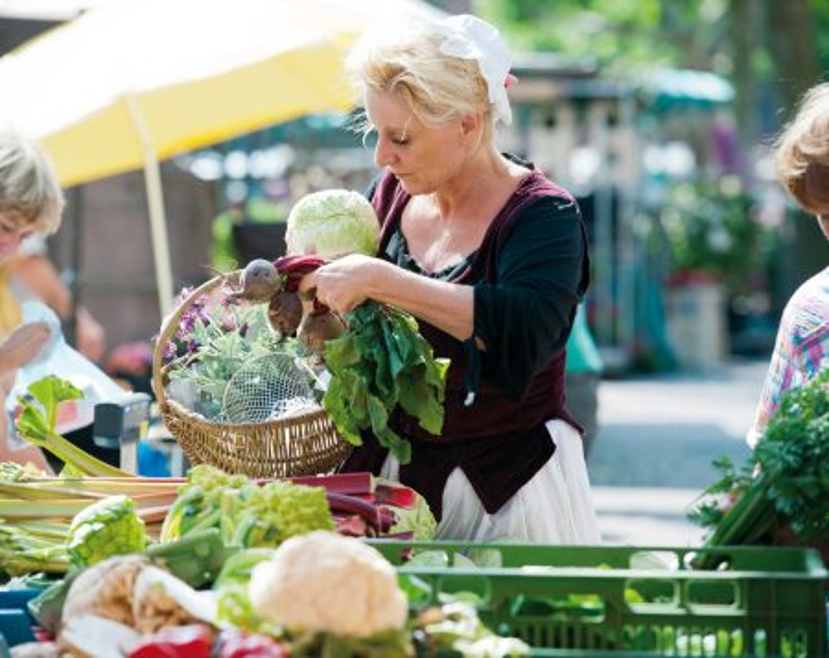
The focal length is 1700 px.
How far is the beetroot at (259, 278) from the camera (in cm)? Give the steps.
Edges: (238, 280), (282, 281)
True span ≈ 8.7 cm
Span in the image = √((282 − 238)² + (281 − 280)²) = 44 px
Distance = focal length × true span ÷ span in the image = 1700 × 8.7 ÷ 44 = 336.1 cm
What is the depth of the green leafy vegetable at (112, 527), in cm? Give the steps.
Edges: (66, 546), (144, 524)
True span ≈ 15.0 cm
Span in the image = √((144 − 66)² + (546 − 524)²) = 81 px
Distance = focal length × true span ÷ span in the image = 1700 × 15.0 ÷ 81 = 314.8 cm
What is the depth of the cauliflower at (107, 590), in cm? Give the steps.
Edges: (62, 623), (151, 564)
True span ≈ 17.0 cm
Span in the image = √((151 − 62)² + (623 − 564)²) = 107 px
Distance = focal length × true span ÷ span in the image = 1700 × 17.0 ÷ 107 = 270.1 cm
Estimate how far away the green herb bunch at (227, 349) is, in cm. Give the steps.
Edges: (169, 395), (265, 305)
True span ≈ 28.2 cm
Span in the image = √((265 − 169)² + (395 − 305)²) = 132 px
Distance = focal length × true span ÷ span in the image = 1700 × 28.2 ÷ 132 = 363.2 cm
